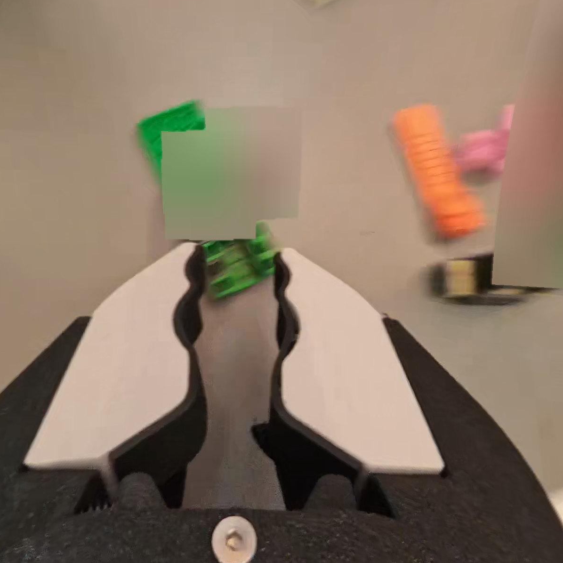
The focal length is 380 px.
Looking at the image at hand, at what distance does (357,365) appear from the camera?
3.28 inches

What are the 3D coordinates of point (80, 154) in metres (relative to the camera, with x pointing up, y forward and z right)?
(0.063, 0.176, -0.100)

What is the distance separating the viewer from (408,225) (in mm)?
202

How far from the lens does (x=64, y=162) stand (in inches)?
6.84

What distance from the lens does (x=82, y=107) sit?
180 mm

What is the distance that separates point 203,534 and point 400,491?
0.031 metres

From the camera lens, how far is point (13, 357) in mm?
155

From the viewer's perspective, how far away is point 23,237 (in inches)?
6.46

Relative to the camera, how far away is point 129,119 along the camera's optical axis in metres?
0.184

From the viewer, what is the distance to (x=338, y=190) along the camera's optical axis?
198 millimetres

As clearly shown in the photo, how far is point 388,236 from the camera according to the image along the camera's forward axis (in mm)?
199

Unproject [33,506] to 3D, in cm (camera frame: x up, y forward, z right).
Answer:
(-3.3, 5.2, -3.7)

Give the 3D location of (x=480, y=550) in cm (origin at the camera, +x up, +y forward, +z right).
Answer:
(-3.7, 5.6, 2.7)
